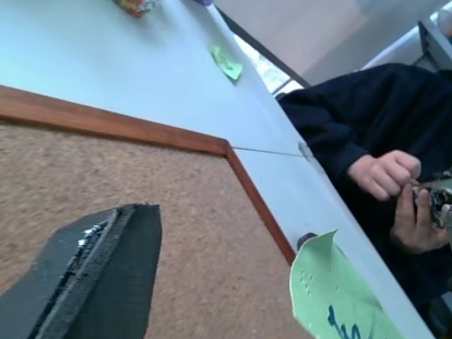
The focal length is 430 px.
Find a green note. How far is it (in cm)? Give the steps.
Pixel: (229, 67)
Edge pixels: (211, 47), (240, 75)
Size in the image = √((240 - 211)² + (75 - 47)²) = 40 px
Real size ≈ 5.3 cm
Distance = focal length × real size / size in the image = 430 × 5.3 / 40 = 57.0 cm
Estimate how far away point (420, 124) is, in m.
0.868
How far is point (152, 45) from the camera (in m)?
0.382
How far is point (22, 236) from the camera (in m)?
0.152
